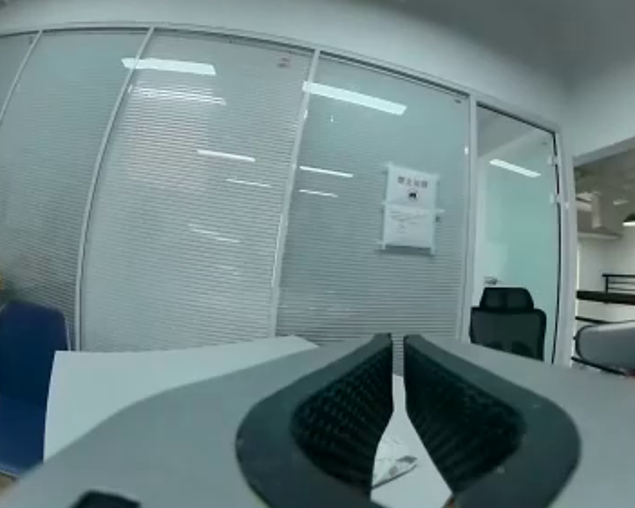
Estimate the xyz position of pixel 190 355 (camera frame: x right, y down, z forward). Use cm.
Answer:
(-49.8, 39.7, 107.7)

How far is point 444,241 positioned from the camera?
1589 mm

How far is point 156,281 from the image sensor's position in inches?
58.97

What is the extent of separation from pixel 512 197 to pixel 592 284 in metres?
6.575

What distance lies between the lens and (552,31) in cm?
153.7

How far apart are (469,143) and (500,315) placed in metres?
1.223

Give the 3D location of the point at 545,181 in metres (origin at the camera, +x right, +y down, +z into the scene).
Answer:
(1.908, -0.557, 1.721)

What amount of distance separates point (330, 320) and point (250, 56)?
1.684 meters

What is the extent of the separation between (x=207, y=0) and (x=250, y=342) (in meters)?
2.229

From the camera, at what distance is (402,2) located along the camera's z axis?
5.008ft

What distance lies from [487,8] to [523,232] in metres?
2.161

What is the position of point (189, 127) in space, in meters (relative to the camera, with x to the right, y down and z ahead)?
(-0.783, -0.695, 1.492)

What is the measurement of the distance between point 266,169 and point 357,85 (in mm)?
797

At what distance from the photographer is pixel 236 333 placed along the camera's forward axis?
4.985 feet

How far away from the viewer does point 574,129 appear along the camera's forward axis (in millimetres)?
1595

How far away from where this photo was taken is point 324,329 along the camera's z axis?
5.075ft

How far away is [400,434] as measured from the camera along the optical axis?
2.132ft

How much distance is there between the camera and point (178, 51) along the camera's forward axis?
4.846 feet
